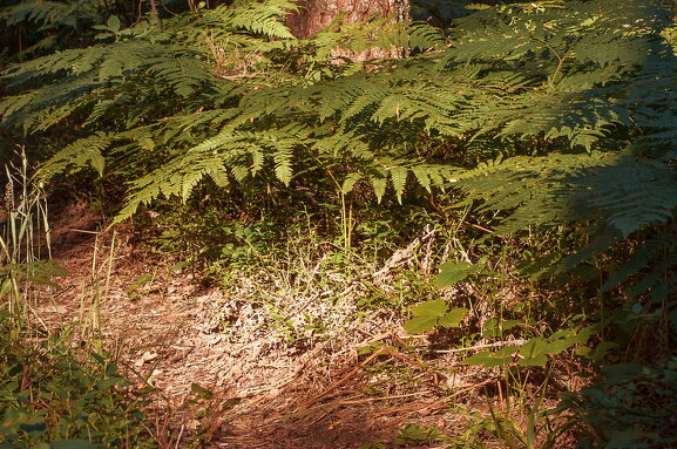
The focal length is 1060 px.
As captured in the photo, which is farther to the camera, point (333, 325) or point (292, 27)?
point (292, 27)

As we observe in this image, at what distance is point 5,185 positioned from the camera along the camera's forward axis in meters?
7.10

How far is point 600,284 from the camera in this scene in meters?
4.29

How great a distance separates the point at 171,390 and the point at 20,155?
108 inches

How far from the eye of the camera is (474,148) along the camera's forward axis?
4703 millimetres

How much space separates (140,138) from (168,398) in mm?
1442

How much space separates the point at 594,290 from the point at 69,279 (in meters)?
2.84

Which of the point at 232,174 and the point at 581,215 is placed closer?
the point at 581,215

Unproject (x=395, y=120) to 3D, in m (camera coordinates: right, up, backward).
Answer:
(0.26, 0.48, -4.83)

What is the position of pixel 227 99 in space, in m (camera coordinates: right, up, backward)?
(-0.56, 0.62, -5.27)

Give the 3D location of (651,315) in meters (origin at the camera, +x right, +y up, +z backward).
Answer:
(1.08, -0.32, -3.66)

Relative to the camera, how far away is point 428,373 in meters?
4.43

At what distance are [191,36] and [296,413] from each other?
2.24 m

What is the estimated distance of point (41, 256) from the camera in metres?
5.83

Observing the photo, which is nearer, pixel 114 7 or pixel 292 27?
pixel 292 27

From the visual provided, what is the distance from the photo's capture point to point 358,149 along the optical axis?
4608 mm

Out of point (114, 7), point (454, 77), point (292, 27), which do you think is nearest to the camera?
point (454, 77)

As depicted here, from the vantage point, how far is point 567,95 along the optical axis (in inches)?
170

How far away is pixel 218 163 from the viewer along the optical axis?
474 cm

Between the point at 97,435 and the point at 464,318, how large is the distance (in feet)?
5.39

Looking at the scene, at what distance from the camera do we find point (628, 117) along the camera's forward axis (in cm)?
380

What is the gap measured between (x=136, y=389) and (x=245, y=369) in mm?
632

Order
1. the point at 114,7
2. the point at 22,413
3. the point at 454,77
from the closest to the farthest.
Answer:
the point at 22,413 → the point at 454,77 → the point at 114,7
